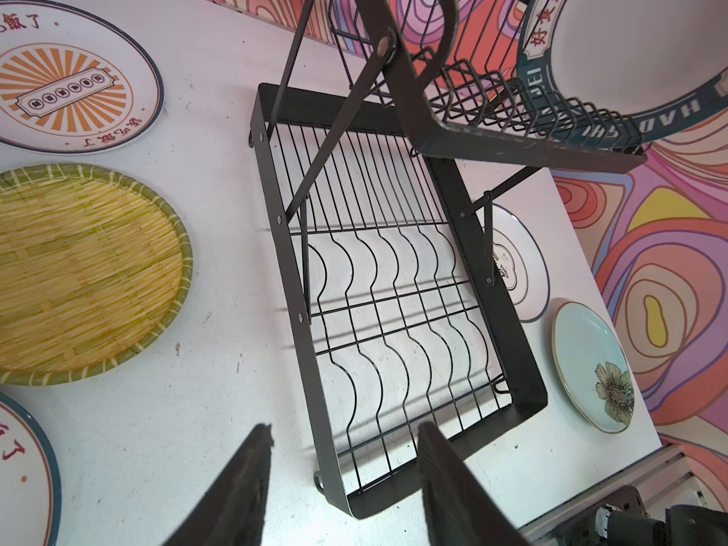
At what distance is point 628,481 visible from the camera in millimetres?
514

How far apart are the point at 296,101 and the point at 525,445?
0.520 metres

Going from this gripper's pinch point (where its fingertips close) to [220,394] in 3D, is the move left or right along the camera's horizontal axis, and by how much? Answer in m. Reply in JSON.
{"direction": "left", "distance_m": 0.127}

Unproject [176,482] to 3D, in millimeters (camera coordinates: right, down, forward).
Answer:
(-154, 160, 242)

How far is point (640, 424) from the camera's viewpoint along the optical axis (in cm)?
58.3

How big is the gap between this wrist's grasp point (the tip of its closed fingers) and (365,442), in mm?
245

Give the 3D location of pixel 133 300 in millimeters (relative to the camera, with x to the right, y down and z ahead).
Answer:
(-203, 22, 256)

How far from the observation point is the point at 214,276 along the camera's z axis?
30.7 centimetres

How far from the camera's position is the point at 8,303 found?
0.709ft

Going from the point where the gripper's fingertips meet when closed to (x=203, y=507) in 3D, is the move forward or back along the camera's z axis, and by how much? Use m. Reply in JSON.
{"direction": "back", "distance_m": 0.033}

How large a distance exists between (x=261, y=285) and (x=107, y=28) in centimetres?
32.2

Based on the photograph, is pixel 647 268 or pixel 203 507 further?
pixel 647 268

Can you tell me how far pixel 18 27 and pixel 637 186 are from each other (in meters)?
1.003

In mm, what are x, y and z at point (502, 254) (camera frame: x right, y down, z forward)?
(240, -31, 555)

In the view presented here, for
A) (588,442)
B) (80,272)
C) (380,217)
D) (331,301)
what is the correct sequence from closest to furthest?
1. (80,272)
2. (331,301)
3. (380,217)
4. (588,442)

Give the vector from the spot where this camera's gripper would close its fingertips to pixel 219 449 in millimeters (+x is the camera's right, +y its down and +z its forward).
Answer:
(-121, 96, 169)

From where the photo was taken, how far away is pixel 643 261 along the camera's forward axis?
668mm

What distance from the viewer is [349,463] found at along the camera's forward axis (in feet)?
1.021

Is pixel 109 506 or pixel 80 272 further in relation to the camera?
pixel 80 272

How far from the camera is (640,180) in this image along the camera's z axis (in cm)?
67.2

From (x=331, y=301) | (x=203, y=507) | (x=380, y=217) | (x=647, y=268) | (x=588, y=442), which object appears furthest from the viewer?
(x=647, y=268)

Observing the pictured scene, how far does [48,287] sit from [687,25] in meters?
0.544

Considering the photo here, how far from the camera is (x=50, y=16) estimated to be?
0.978 feet

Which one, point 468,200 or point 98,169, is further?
point 468,200

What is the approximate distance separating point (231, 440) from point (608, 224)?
837 millimetres

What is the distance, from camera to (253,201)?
355mm

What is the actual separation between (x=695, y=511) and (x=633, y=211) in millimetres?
520
